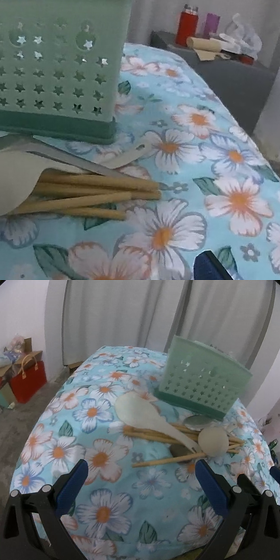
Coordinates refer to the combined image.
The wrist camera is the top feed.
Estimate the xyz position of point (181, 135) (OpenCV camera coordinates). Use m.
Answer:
(0.041, -0.005, 0.269)

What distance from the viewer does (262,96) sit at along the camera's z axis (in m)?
1.152

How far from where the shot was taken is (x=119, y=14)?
0.185 meters

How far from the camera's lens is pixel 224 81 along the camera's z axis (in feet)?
3.517

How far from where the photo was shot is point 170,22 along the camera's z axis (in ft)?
4.020

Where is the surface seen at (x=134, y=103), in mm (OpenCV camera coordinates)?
(-5, -39, 292)

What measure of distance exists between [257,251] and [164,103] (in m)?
0.183

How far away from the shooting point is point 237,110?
3.848ft

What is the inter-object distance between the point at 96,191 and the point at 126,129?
0.085m

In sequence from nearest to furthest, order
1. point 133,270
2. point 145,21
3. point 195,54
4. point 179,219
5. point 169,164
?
point 133,270, point 179,219, point 169,164, point 195,54, point 145,21

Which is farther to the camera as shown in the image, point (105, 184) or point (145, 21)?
point (145, 21)

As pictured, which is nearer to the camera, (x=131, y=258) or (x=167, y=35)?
(x=131, y=258)

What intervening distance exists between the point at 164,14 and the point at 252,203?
3.825 feet

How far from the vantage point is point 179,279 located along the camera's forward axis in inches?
6.03

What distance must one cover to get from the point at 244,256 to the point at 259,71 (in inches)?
42.07

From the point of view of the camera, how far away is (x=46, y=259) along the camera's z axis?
0.143 m

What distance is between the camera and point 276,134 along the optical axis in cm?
127.7
